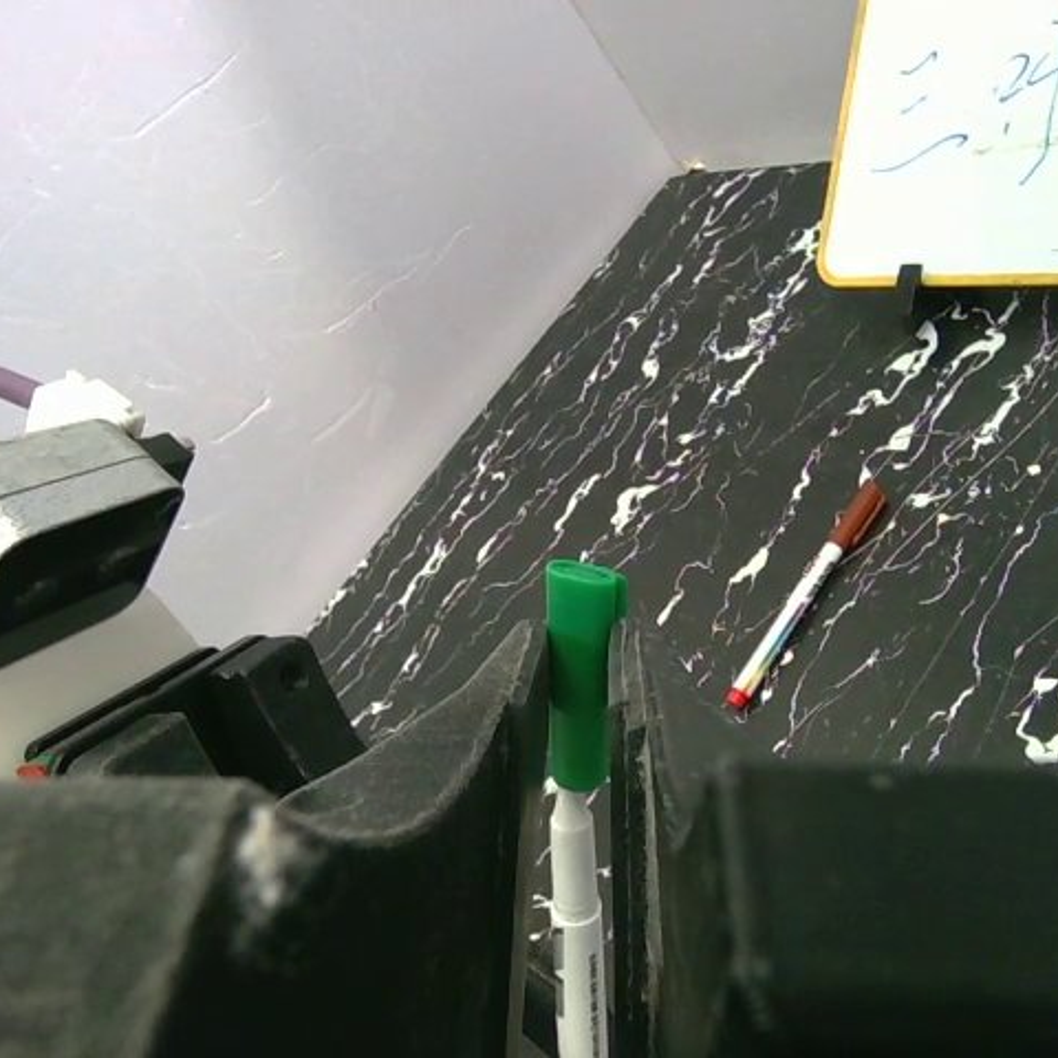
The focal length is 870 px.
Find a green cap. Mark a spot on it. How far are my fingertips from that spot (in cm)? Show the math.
Where the fingertips would meet: at (582, 635), depth ~ 14.9 cm
Green cap: at (587, 596), depth ~ 13.9 cm
Ahead = object depth - fingertip depth = 13.9 - 14.9 = -1.0 cm
Right of the fingertips ~ 0.1 cm
Down from the fingertips ~ -0.7 cm
Total distance = sqrt(ahead**2 + right**2 + down**2) = sqrt((-1.0)**2 + 0.1**2 + (-0.7)**2) = 1.2 cm
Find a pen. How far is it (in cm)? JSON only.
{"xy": [871, 497], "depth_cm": 46.2}
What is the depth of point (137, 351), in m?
0.65
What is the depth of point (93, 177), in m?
0.60
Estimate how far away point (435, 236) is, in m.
0.76
